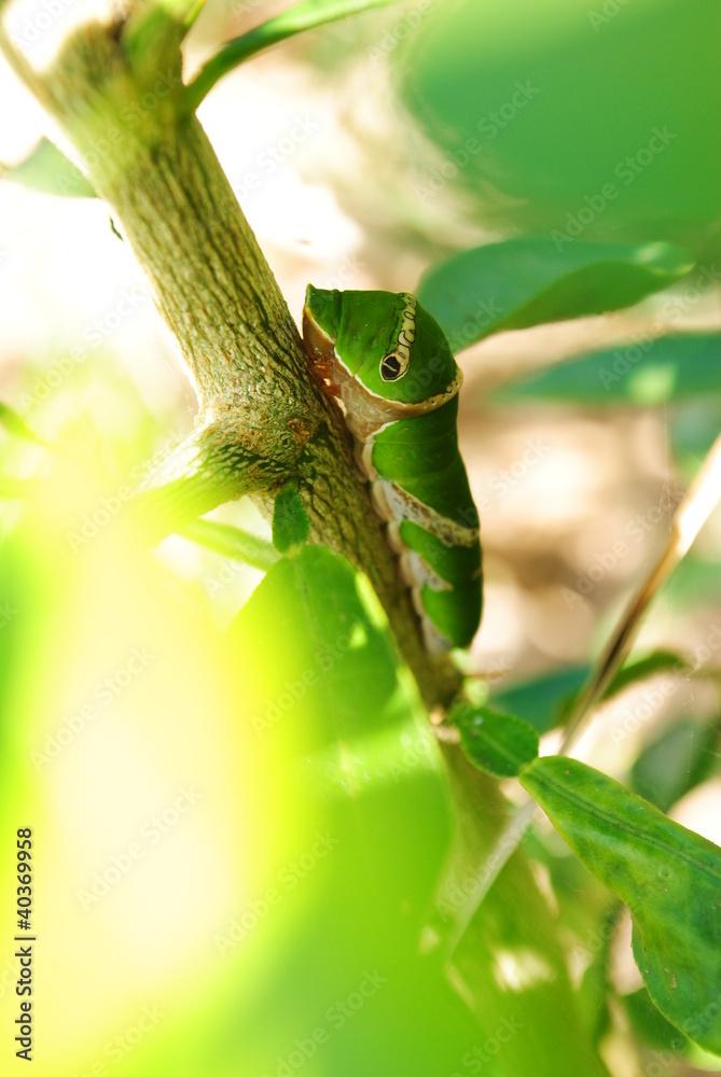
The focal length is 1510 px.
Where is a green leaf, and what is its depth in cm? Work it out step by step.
Position in the image: (543, 282)
Opposite edges: (420, 299), (692, 263)
Size in the image = √((692 − 420)² + (299 − 263)²) = 274 px
True size ≈ 3.4 cm
Distance = focal length × true size ÷ size in the image = 1510 × 3.4 ÷ 274 = 18.7 cm
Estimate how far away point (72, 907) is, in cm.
11.7
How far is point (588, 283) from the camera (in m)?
0.180
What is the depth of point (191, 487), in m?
0.134
